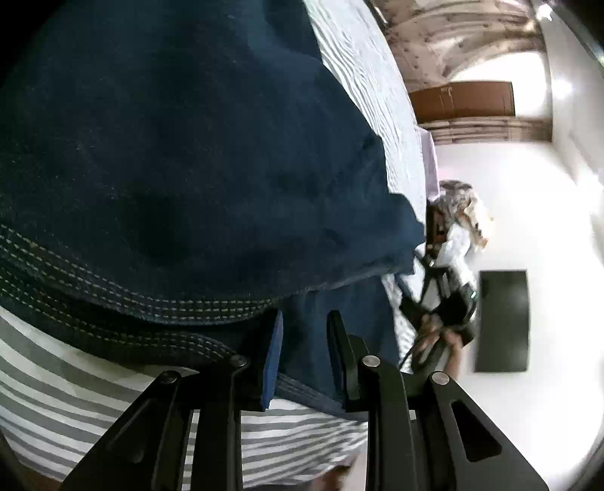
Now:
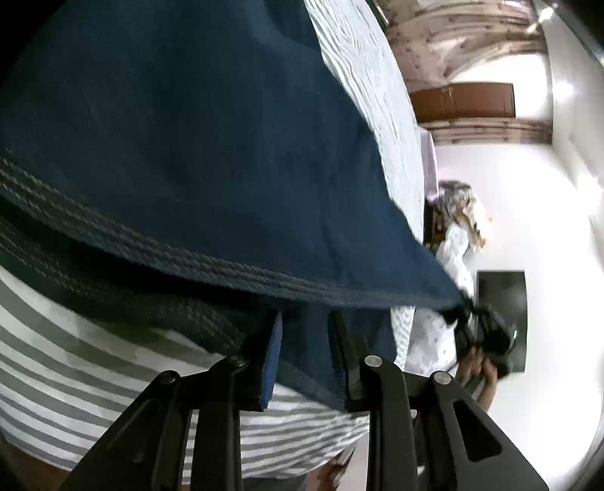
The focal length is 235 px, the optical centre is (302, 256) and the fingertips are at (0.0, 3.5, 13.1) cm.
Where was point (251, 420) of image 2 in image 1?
[259, 432]
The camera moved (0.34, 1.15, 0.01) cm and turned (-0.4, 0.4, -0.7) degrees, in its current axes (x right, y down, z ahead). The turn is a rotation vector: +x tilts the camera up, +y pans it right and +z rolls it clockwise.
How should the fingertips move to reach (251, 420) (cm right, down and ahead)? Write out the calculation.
In image 1: (259, 432)
Lens distortion: too large to triangulate
Depth ~ 13.8 cm
Right of the camera ~ -3.7 cm
Down from the camera ~ 12.0 cm
From the fingertips = (right, down, depth) - fingertips = (-3.7, 12.0, 13.8) - (0.0, 3.5, 13.1) = (-3.7, 8.5, 0.7) cm
Between the fingers? no
